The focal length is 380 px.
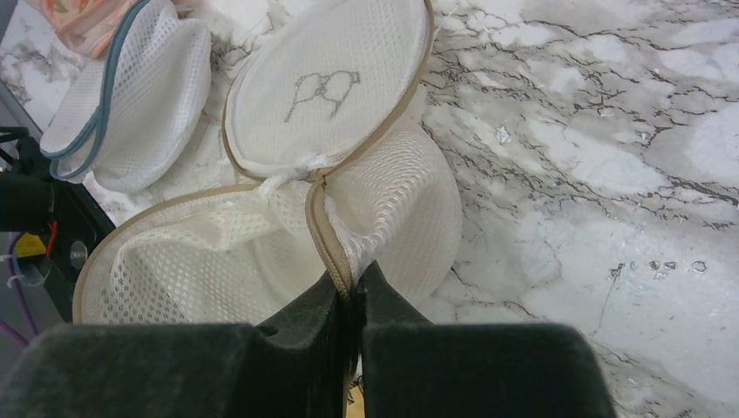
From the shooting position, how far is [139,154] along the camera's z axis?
0.992 feet

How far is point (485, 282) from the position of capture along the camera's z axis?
0.23 metres

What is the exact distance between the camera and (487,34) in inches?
9.33

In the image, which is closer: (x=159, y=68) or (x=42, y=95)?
(x=159, y=68)

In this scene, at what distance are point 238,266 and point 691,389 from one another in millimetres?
246

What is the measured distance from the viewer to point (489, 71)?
0.24 m

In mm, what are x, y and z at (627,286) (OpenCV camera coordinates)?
(137, 41, 201)

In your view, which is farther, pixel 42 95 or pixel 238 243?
pixel 42 95

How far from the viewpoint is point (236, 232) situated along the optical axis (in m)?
0.20

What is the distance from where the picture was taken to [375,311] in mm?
85

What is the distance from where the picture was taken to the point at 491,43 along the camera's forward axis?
23.6 centimetres

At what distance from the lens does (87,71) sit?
1.182 feet

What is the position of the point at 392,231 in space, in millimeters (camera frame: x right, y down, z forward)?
(8, 7, 144)

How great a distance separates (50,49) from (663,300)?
63.9 centimetres

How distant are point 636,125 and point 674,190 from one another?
0.128 ft

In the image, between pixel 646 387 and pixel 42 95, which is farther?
pixel 42 95

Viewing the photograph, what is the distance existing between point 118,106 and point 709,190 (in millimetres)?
366

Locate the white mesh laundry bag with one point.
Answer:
(200, 262)
